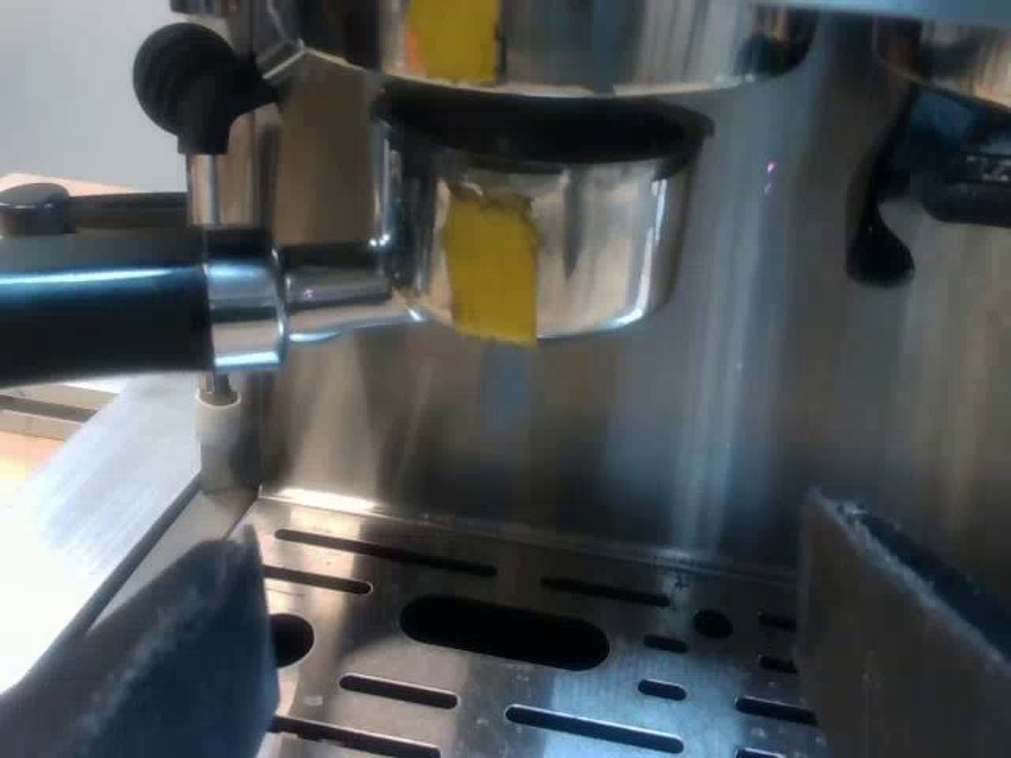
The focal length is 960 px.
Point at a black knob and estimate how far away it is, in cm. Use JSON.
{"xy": [187, 79], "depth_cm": 23.2}
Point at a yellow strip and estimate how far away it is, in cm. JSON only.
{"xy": [487, 269], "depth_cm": 16.4}
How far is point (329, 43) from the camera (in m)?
0.143
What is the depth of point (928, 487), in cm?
26.1
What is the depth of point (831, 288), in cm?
24.3
